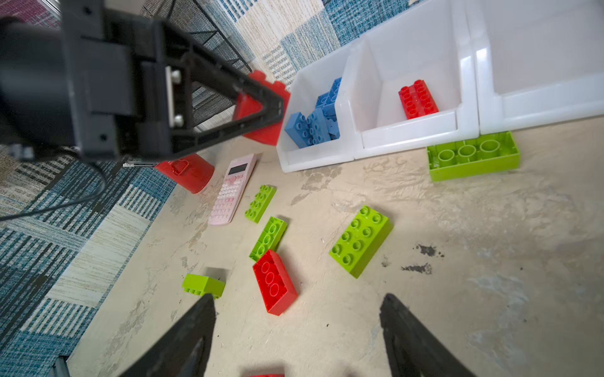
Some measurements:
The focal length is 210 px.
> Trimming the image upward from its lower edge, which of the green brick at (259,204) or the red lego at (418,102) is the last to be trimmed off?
The red lego
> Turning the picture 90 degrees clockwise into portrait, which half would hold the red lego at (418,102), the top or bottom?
Bottom
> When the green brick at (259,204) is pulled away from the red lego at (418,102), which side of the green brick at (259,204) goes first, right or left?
Left
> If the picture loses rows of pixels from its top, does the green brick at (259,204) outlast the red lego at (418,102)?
Yes
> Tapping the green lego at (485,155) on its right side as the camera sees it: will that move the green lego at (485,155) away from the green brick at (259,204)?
No
